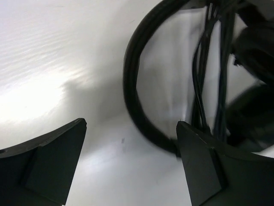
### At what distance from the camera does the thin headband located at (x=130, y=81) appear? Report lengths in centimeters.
Around 15.8 cm.

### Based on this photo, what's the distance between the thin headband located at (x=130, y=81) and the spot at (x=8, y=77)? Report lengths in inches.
Roughly 4.4 in.

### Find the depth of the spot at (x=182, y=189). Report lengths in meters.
0.212 m or so.

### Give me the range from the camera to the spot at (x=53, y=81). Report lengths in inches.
About 6.3 in.

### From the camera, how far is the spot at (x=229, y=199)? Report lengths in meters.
0.069 m from the camera.

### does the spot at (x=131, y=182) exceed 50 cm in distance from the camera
No.

